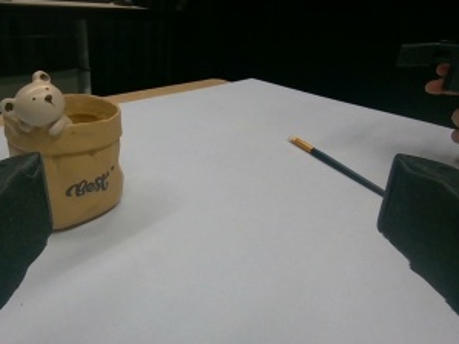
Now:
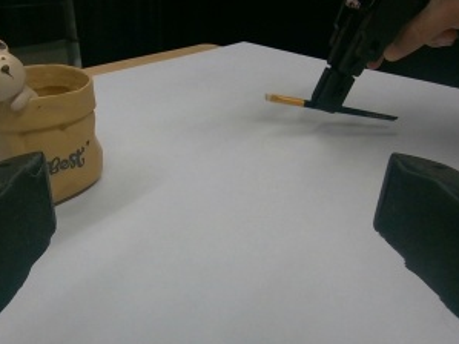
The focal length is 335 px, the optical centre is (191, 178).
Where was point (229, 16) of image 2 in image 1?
[236, 53]
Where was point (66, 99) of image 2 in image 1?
[98, 126]
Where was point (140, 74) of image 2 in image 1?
[154, 105]
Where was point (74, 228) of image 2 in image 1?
[96, 248]
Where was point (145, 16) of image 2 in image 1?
[154, 49]
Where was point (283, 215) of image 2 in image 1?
[294, 244]
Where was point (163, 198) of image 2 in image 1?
[180, 224]
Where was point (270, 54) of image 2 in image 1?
[277, 91]
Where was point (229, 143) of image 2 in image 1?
[241, 174]
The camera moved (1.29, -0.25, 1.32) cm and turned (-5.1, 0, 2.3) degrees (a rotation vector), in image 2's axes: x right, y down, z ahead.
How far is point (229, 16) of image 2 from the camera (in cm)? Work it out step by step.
Match in image 1: (236, 53)
Lens distortion: small
Without the rotation = (236, 53) rotated by (5.1, 0, -2.3) degrees = (232, 16)
Shift in x = 232 - 229 = 3 px, too small to triangulate
Depth by eye ≈ 132.5 cm
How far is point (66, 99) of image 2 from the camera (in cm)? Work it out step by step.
Match in image 1: (98, 126)
Lens distortion: small
Without the rotation = (98, 126) rotated by (5.1, 0, -2.3) degrees = (94, 99)
Shift in x = 94 - 66 = 28 px
Pixels from centre = 94 - 191 = -97 px
Depth = (focal length · move right - pixels from centre · move ahead) / shift = (335 · 1.29 - (-97) · 1.32) / 28 = (432.15 - (-128.04)) / 28 = 560.19 / 28 = 20.0 cm
